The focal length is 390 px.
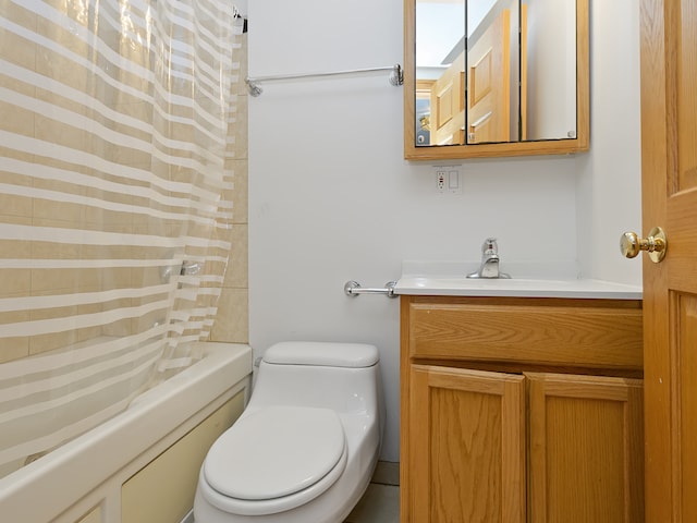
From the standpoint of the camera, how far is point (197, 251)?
129 cm

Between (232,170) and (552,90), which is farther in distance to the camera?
(232,170)

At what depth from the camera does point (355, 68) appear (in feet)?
5.01

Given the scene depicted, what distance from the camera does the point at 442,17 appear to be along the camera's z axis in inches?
54.7

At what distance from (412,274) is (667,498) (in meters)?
0.93

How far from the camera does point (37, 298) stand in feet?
2.60

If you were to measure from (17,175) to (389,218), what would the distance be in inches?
43.4

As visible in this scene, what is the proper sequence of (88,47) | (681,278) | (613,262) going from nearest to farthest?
(681,278) → (88,47) → (613,262)

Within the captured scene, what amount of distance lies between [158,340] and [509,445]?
3.21 ft

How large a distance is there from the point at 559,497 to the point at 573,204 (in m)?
0.96

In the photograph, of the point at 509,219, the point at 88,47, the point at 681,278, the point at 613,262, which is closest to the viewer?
the point at 681,278

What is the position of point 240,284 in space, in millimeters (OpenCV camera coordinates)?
(-453, 98, 1620)

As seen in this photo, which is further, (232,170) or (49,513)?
(232,170)

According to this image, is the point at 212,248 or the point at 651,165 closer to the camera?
the point at 651,165

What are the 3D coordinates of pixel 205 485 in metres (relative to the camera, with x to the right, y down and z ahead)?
(-0.34, 0.53, 0.93)

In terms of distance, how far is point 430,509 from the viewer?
0.97 metres

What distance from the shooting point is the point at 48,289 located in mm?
791

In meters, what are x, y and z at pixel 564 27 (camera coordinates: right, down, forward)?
(0.73, -0.79, 1.31)

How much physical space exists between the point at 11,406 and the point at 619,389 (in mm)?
1273

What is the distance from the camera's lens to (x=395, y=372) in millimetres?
1502

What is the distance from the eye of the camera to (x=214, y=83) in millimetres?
1394

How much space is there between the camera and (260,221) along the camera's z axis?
159cm

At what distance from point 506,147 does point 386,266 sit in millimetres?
601
